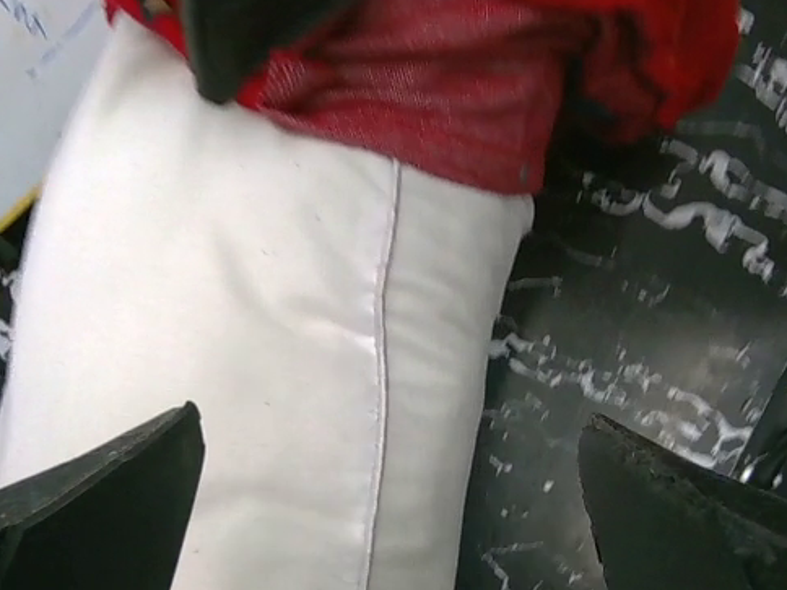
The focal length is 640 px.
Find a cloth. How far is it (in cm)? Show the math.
Location: (246, 267)
Opposite edges: (13, 348), (471, 445)
Span in pixels = sqrt((471 - 13)^2 + (445 - 348)^2) = 468 px
Physical span: about 16.8 cm
Distance from the camera = focal length * physical span / span in pixels = 640 * 16.8 / 468 = 23.0 cm
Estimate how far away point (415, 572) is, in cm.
22.6
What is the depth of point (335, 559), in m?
0.204
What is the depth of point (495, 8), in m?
0.224
